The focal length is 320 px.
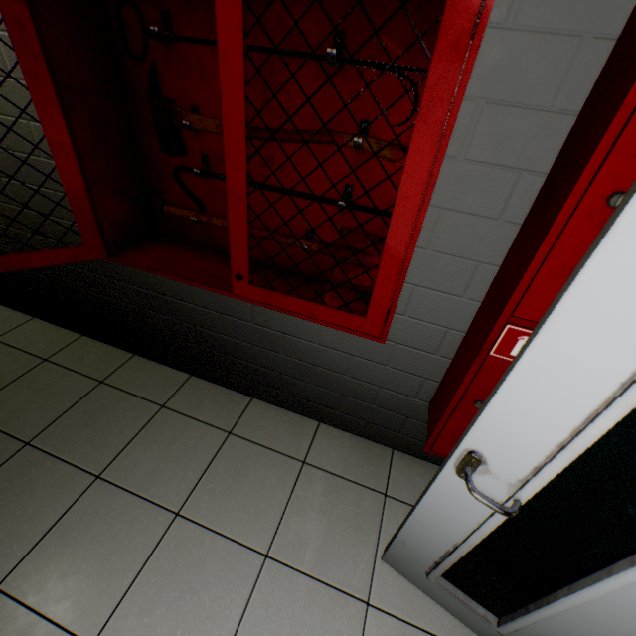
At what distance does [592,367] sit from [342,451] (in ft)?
5.21

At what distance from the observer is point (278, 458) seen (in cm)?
191

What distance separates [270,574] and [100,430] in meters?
1.29

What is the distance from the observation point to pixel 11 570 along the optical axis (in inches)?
54.4

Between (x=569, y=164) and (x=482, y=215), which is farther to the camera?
(x=482, y=215)

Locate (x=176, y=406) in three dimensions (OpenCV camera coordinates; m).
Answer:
(-0.94, 0.59, 2.11)

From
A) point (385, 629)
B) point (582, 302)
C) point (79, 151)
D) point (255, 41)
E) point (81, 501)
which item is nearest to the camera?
point (582, 302)

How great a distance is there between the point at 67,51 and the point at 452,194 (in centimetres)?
141

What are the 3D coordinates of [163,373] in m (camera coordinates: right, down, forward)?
(-1.13, 0.40, 2.32)

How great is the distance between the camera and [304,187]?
1.28m

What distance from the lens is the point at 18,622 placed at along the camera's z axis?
1.26 metres

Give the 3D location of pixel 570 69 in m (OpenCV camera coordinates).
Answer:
(0.69, -0.68, 0.87)

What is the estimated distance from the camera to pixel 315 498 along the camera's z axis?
176 centimetres

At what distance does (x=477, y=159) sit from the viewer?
1.05m

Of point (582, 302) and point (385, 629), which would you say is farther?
point (385, 629)

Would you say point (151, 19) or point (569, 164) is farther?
point (151, 19)

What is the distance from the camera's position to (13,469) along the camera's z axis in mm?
1701

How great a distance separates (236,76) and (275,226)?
60 centimetres

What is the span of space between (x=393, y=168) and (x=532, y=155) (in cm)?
43

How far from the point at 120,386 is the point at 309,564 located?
164 centimetres

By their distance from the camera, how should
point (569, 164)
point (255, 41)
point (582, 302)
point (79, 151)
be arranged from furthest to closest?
point (79, 151), point (255, 41), point (569, 164), point (582, 302)

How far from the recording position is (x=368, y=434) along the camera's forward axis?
2047 millimetres

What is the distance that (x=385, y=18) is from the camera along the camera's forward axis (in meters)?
0.93
